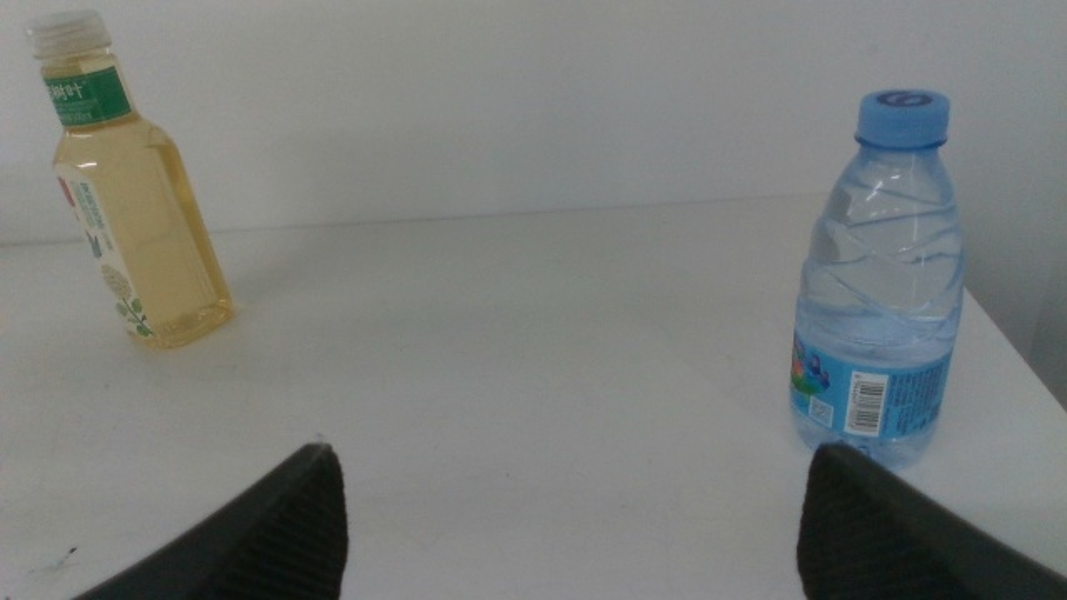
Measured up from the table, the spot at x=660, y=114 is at 79 mm.
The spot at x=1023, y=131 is 47 mm above the table.
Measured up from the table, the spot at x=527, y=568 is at 0 mm.
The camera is 246 mm above the table.
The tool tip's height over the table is 160 mm.
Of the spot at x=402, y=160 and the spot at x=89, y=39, the spot at x=402, y=160 is lower.
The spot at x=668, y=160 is 40 mm above the table.
